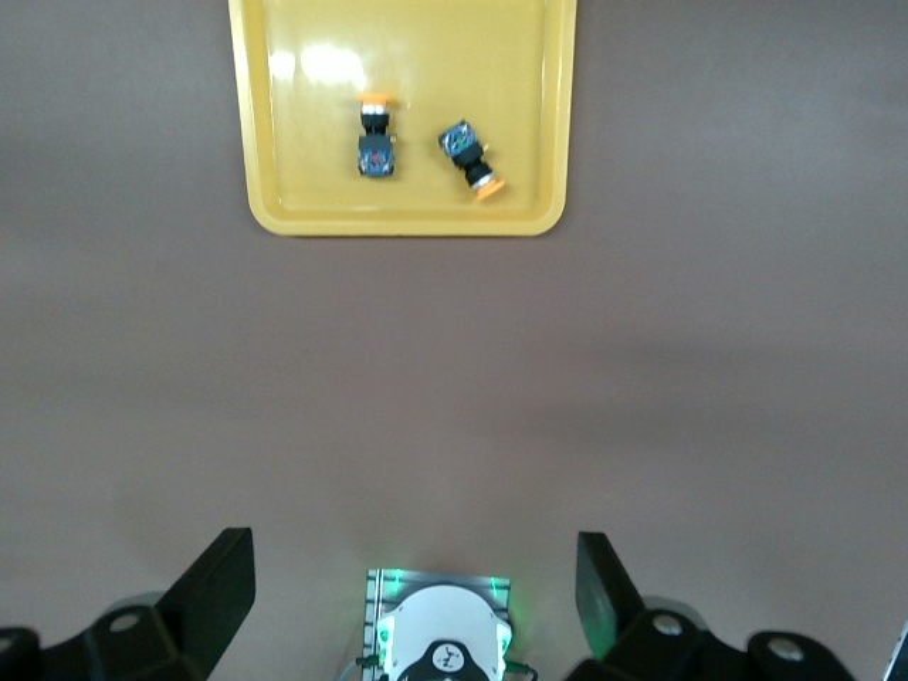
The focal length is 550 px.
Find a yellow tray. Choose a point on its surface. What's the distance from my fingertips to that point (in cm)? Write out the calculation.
Where the fingertips would meet: pixel (421, 542), depth ≈ 16.4 cm
Yellow tray: pixel (311, 158), depth ≈ 59.1 cm
Forward = object depth - fingertip depth = 59.1 - 16.4 = 42.7 cm
Right of the fingertips ≈ -14.7 cm
Down from the fingertips ≈ -25.9 cm
Distance = sqrt(forward^2 + right^2 + down^2) = sqrt(42.7^2 + (-14.7)^2 + (-25.9)^2) = 52.1 cm
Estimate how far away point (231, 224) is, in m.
0.609
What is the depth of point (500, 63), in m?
0.564
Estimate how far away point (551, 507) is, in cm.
71.1
